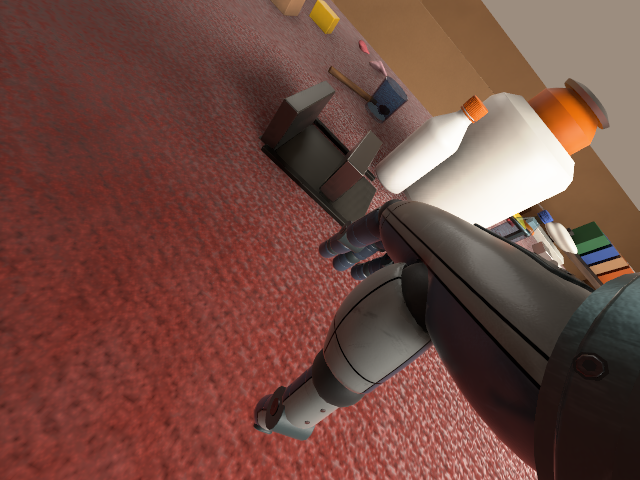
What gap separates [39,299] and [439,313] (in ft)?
0.684

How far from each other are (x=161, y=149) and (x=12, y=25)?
0.141 metres

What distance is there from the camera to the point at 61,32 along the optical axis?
23.6cm

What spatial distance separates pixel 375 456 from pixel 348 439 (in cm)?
3.2

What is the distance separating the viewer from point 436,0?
1547mm

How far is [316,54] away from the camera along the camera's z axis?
0.583 metres

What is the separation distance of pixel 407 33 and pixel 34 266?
6.154ft

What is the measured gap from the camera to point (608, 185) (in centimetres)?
176.9

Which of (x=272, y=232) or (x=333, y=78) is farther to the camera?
(x=333, y=78)

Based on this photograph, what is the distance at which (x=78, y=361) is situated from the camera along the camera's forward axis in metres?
0.147

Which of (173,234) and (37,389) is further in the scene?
(173,234)

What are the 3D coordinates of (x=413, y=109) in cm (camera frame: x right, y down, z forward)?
(31.1, -43.4, 87.1)

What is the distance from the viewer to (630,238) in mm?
1906

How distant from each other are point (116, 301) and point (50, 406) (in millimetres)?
58

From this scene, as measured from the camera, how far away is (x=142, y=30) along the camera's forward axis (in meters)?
0.298

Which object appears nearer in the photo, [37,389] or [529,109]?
[37,389]

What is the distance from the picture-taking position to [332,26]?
0.686m

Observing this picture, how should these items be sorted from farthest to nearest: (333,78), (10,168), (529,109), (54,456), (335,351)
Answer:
1. (333,78)
2. (529,109)
3. (10,168)
4. (54,456)
5. (335,351)

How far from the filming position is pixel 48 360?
14.1cm

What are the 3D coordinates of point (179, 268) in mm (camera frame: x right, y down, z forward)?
(-108, 22, 202)

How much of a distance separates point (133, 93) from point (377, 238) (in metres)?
0.274

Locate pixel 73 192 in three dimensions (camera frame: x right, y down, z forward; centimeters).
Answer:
(-17.3, -3.3, 18.4)

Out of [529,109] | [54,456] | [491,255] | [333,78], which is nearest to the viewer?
[491,255]
